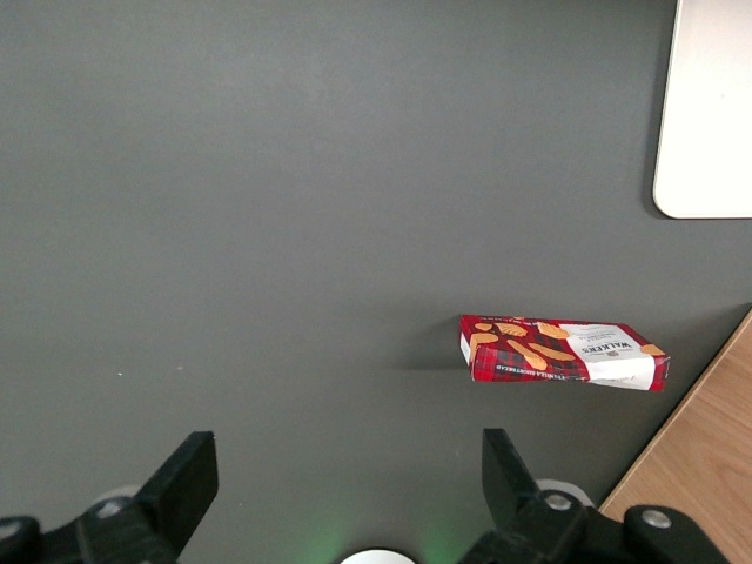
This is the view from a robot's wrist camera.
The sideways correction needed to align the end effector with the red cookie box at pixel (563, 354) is 22.0 centimetres right.
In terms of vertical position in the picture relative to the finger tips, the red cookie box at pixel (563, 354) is further up.
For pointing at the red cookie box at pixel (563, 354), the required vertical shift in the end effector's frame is down.
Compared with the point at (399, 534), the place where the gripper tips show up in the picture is higher.
